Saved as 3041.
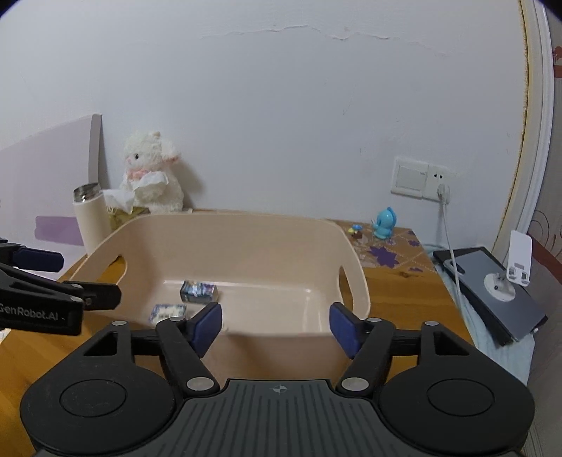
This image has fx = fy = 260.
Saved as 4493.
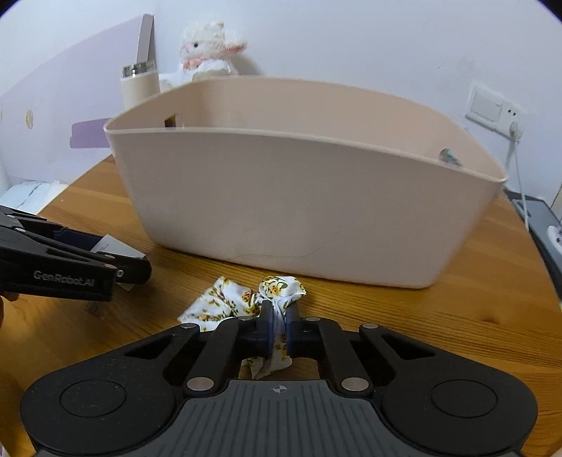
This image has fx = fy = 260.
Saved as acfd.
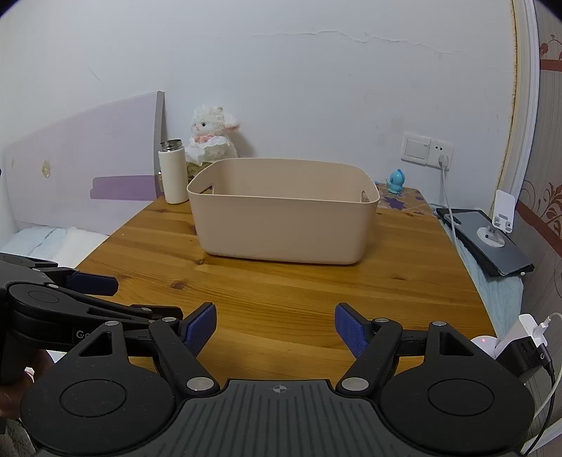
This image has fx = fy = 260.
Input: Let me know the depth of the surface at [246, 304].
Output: approx. 13.7 in
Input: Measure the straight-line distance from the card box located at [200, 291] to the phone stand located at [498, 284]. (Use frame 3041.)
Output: approx. 25.0 in
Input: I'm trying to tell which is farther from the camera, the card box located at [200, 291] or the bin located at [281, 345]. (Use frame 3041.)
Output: the card box
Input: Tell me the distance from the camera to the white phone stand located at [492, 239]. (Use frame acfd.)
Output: approx. 22.3 in
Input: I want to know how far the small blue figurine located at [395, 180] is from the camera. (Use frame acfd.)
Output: approx. 26.8 in
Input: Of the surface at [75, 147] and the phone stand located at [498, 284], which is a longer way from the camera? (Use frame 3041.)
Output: the surface at [75, 147]
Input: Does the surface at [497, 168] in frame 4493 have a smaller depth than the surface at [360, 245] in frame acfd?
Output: yes
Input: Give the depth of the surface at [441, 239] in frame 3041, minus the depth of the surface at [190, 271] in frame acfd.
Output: 9.0 in
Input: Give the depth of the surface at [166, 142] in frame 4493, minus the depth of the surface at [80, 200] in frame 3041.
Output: -8.9 in
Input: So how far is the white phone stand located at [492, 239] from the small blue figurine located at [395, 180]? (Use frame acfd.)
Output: approx. 13.4 in
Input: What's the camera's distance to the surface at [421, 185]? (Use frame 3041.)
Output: approx. 22.2 in
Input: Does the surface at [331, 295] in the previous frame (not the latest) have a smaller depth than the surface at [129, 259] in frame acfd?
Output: yes
